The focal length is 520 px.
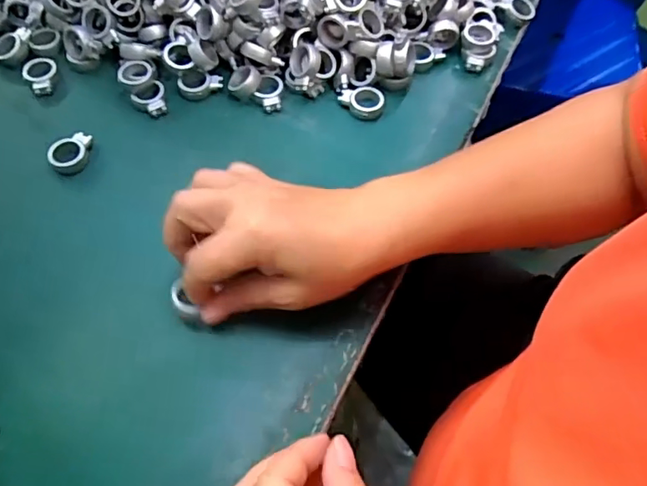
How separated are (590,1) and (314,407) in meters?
0.92

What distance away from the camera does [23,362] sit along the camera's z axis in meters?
0.30

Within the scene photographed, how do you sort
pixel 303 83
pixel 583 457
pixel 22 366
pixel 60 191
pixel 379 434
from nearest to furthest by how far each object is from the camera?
pixel 583 457
pixel 22 366
pixel 60 191
pixel 303 83
pixel 379 434

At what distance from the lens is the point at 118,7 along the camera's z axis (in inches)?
16.23

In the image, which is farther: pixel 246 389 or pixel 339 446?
pixel 246 389

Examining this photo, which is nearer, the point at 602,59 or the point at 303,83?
the point at 303,83

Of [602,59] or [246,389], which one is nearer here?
[246,389]

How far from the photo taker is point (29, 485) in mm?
271

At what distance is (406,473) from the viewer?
48.8 centimetres

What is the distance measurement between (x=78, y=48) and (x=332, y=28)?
0.675 ft

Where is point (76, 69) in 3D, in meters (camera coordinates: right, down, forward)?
(-0.203, -0.142, 0.417)

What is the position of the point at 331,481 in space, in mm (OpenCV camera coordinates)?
(3, 103, 232)

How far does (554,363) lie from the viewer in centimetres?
22.8

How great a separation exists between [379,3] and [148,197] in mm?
233

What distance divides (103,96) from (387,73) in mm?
225

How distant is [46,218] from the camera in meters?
0.34

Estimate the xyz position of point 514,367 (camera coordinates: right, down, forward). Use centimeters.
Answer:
(9.5, 6.2, 27.0)

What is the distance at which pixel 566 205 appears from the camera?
1.008 ft

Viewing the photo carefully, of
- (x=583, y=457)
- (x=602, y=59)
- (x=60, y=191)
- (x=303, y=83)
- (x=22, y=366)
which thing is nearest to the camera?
(x=583, y=457)

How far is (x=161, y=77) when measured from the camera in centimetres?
42.2

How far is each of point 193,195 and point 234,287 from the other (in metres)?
0.06

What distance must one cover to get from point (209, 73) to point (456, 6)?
0.20m

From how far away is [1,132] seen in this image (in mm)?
376
